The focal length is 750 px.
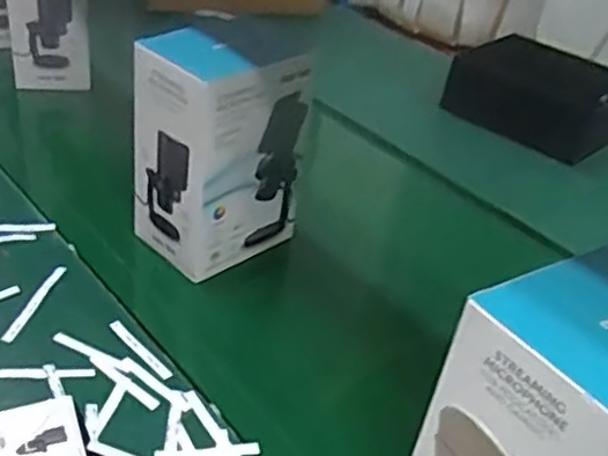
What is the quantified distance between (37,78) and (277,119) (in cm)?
58.1

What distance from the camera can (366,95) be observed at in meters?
1.362

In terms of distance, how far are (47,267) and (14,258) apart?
0.147 feet

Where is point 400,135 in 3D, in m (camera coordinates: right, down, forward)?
(0.160, -0.154, 1.325)

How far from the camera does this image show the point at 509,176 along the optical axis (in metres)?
1.247

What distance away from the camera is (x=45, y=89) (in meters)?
1.204

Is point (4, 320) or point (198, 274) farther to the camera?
point (198, 274)

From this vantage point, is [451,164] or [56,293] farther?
[451,164]

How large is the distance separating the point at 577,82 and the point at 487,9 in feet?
1.652

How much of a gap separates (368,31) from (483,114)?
0.309m

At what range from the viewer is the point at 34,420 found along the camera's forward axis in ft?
1.974

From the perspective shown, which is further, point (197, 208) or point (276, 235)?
point (276, 235)

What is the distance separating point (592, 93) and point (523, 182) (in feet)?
0.560

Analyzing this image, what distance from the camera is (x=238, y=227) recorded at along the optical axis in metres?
0.831

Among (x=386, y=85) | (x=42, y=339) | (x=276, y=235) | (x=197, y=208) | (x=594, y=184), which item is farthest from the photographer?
(x=386, y=85)

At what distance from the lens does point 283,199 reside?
2.848 ft

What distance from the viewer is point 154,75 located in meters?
0.744

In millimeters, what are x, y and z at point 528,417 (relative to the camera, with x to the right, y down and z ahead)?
(130, 111, 448)

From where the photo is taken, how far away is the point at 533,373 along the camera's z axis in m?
0.447

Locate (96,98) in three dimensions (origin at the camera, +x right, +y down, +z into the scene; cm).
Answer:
(-34.1, -21.2, 122.2)

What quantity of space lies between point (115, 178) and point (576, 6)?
0.945 metres

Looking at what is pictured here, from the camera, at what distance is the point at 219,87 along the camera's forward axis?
2.315 feet

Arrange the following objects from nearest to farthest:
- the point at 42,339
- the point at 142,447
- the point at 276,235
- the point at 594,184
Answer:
the point at 142,447 → the point at 42,339 → the point at 276,235 → the point at 594,184
